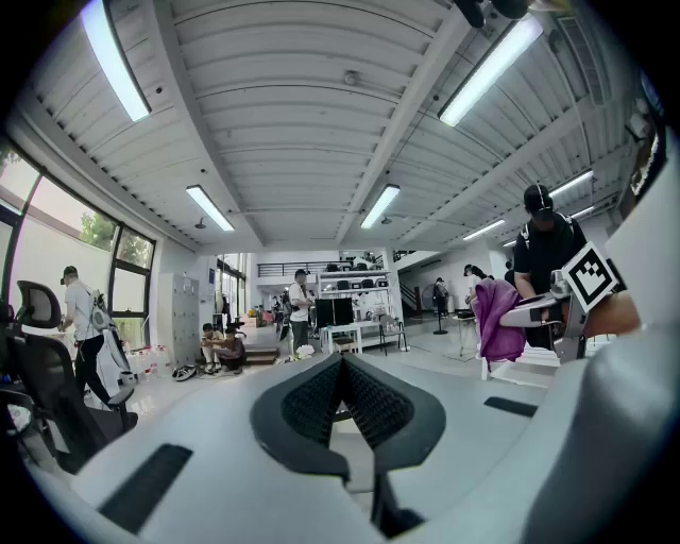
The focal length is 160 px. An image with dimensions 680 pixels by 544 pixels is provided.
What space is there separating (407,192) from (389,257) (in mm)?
2181

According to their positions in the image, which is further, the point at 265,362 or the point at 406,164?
the point at 265,362

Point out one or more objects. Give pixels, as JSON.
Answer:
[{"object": "cloth", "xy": [496, 320]}]

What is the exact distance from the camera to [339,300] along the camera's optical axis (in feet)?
9.36

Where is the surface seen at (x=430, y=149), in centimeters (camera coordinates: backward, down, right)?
(-161.0, -161.3, 116.7)

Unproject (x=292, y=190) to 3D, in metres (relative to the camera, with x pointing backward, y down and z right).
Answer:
(-2.309, -1.309, -0.740)

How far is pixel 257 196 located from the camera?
229.3 centimetres

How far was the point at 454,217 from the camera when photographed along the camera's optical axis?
3.42 m

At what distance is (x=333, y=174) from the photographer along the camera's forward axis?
2074 millimetres

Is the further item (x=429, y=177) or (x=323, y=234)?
(x=323, y=234)

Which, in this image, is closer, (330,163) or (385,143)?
(385,143)

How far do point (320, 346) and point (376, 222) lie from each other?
3289mm

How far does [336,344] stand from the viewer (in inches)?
117.64

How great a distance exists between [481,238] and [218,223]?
24.038 ft

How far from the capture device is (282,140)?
142.3 centimetres

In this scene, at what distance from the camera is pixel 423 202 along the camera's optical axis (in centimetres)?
285.5

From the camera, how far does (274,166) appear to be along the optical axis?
177.8 centimetres

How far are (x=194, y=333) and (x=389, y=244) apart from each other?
5420 mm
